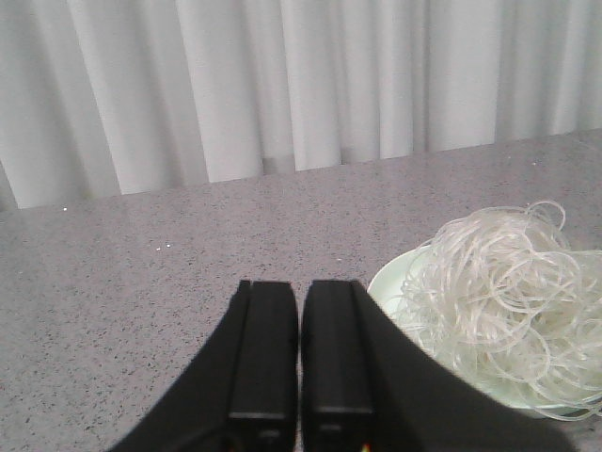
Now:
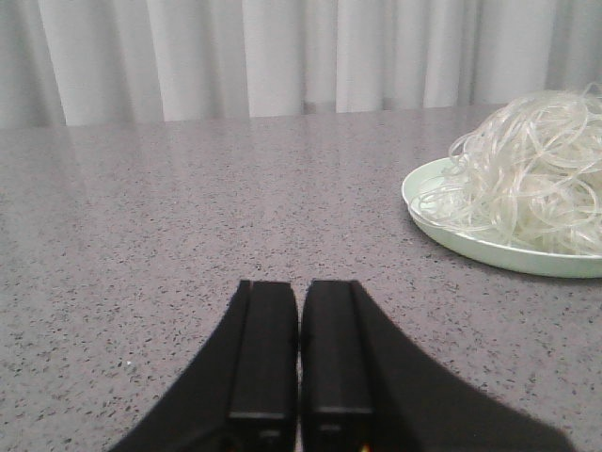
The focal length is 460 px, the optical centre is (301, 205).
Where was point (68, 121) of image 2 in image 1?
[20, 203]
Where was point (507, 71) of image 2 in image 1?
[458, 118]
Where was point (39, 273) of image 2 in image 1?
out of view
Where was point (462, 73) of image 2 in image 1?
[415, 122]
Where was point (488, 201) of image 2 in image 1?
[448, 337]
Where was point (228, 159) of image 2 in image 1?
[190, 251]
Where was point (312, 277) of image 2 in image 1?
hidden
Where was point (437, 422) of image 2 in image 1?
on the gripper
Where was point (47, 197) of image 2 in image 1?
[6, 324]
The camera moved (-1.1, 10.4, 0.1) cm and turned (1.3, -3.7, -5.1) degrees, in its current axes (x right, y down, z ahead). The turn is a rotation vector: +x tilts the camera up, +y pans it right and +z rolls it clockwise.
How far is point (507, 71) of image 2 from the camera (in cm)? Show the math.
Same point in image 1: (458, 118)
Lens distortion: small
Without the rotation = (458, 118) rotated by (-1.3, 3.7, 5.1) degrees = (498, 143)
Shift in y = 143 - 71 = 72 px
Pixels from centre = 143 - 205 = -62 px
Depth = (focal length · move down - pixels from centre · move ahead) / shift = (460 · 10.4 - (-62) · 0.1) / 72 = (4784 - (-6.2)) / 72 = 4790.2 / 72 = 66.5 cm
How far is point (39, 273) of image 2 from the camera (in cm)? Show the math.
Same point in image 1: out of view, so can't triangulate
Depth by eye ≈ 31.1 cm
